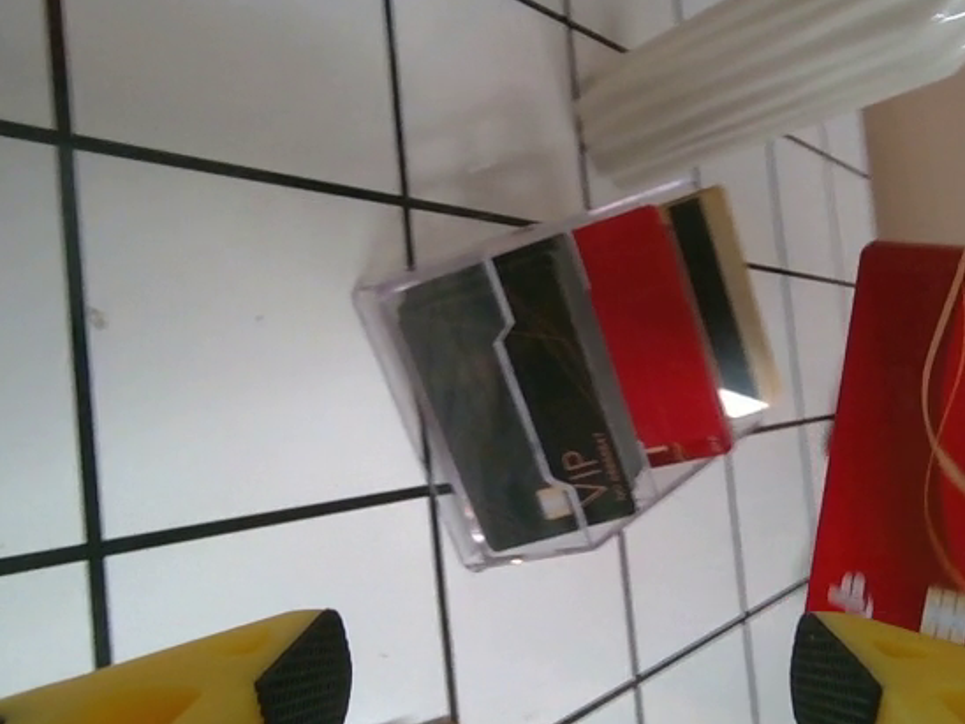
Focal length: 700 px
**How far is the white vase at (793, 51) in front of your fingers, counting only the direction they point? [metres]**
Still 0.21 metres.

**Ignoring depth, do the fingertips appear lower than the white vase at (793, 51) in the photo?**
Yes.

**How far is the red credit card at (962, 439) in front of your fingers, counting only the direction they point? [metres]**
Still 0.05 metres.

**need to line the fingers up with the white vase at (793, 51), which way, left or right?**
Easy: right.

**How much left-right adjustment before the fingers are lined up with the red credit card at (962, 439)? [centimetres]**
Approximately 8 centimetres to the right.

